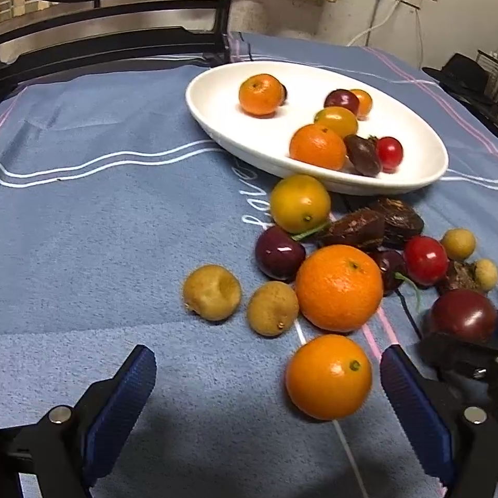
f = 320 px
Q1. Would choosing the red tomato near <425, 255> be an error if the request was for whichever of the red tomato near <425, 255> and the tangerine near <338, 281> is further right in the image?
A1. no

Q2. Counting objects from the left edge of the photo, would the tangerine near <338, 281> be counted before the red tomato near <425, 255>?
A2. yes

